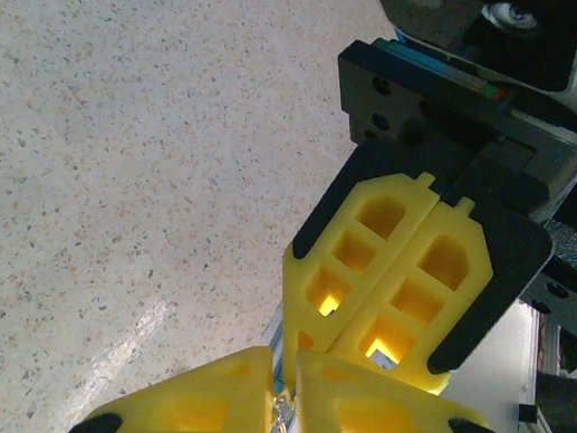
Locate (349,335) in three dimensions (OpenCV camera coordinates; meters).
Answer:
(0.015, 0.029, 0.105)

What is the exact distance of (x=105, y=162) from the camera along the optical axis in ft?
0.790

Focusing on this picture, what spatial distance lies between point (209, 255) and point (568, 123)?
22.2cm

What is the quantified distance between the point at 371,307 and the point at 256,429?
51 millimetres

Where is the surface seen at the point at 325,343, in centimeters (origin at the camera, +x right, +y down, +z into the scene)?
(0.9, 3.1, 10.7)

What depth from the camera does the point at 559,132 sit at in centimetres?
10.7

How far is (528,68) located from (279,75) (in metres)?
0.310

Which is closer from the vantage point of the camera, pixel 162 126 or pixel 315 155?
pixel 162 126

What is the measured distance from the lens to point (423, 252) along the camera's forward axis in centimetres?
10.3

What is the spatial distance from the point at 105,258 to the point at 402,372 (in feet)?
0.602

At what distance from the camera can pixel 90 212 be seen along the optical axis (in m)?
0.230

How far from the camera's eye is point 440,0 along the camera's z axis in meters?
0.081

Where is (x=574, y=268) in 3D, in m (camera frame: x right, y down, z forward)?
(0.080, 0.015, 0.123)

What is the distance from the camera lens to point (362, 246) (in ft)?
0.363

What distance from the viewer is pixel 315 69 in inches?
16.46

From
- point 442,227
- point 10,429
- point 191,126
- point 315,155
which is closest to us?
point 442,227

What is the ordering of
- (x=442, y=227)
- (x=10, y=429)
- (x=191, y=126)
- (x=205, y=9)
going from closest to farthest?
(x=442, y=227), (x=10, y=429), (x=191, y=126), (x=205, y=9)

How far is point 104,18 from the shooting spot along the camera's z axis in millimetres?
254

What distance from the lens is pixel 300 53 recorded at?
0.403 m

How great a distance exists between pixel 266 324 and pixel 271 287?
28 millimetres

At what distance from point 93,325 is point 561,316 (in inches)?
8.14

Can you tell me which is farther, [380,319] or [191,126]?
[191,126]

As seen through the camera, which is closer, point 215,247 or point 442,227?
point 442,227
